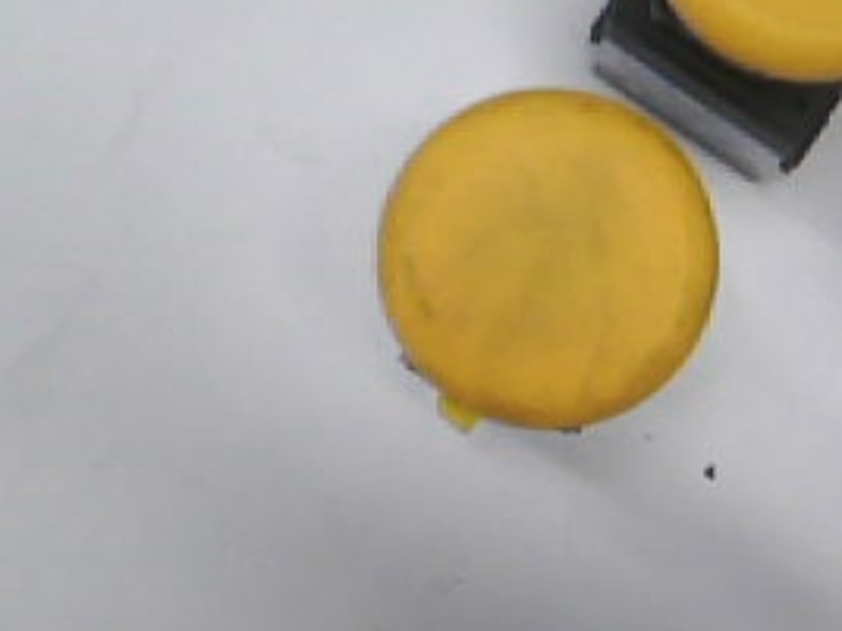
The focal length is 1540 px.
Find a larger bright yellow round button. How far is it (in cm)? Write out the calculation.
Position in the image: (551, 265)
Edges: (381, 260), (717, 260)
Apparent size = 717 - 381 = 336 px
True size ≈ 3.7 cm
Distance = focal length × true size / apparent size = 1540 × 3.7 / 336 = 17.0 cm
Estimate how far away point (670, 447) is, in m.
0.244
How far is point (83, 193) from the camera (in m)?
0.241
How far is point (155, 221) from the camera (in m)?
0.241
